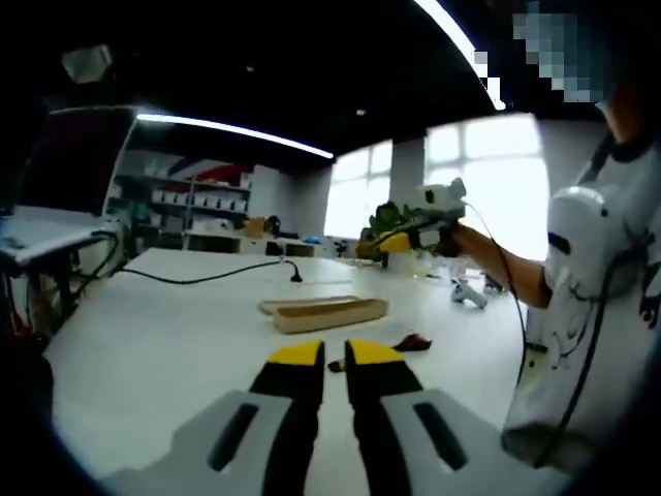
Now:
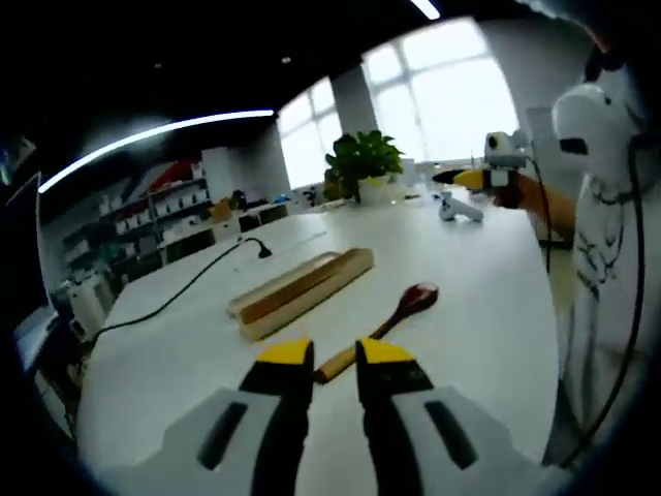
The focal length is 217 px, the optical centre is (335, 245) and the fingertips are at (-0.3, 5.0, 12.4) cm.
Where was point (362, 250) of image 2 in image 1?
[379, 301]
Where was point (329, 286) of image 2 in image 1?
[348, 318]
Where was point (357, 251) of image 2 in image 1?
[375, 301]
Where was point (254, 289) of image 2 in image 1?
[284, 300]
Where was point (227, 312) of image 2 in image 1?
[259, 307]
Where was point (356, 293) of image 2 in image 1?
[368, 329]
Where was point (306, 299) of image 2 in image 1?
[330, 319]
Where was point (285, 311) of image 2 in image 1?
[313, 321]
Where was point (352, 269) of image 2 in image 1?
[368, 311]
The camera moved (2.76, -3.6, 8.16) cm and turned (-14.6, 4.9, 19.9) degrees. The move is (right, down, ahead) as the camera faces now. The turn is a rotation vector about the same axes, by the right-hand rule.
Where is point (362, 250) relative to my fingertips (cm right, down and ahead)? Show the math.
In image 1: (379, 301)
Lens distortion: too large to triangulate
Depth by eye ≈ 37.3 cm
Right of the camera = (x − centre x) × depth ÷ focal length = (362 − 335) × 37.3 ÷ 217 = 4.6 cm
Down from the camera = (y − centre y) × depth ÷ focal length = (250 − 245) × 37.3 ÷ 217 = 0.9 cm
From the fingertips = (right, down, depth) − fingertips = (4.6, 0.9, 37.3) − (-0.3, 5.0, 12.4) = (4.9, -4.1, 24.9) cm
If I closed now, would that point be between the fingertips? no
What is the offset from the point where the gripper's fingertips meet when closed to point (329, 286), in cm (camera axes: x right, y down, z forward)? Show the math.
In image 1: (348, 318)
Lens distortion: too large to triangulate
Depth by eye ≈ 29.4 cm
Right of the camera = (x − centre x) × depth ÷ focal length = (329 − 335) × 29.4 ÷ 217 = -0.8 cm
Down from the camera = (y − centre y) × depth ÷ focal length = (286 − 245) × 29.4 ÷ 217 = 5.6 cm
From the fingertips = (right, down, depth) − fingertips = (-0.8, 5.6, 29.4) − (-0.3, 5.0, 12.4) = (-0.5, 0.6, 17.0) cm
If I closed now, would that point be between the fingertips? no
